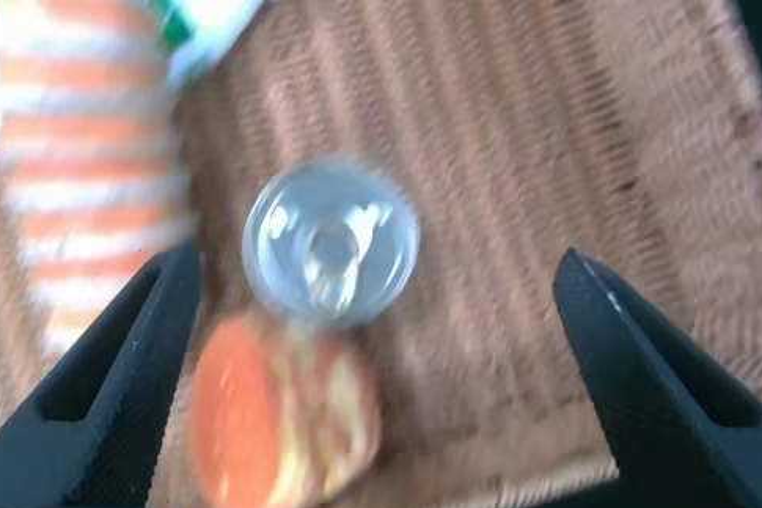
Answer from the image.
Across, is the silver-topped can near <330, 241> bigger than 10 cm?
No.
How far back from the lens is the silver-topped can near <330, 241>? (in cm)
19.3
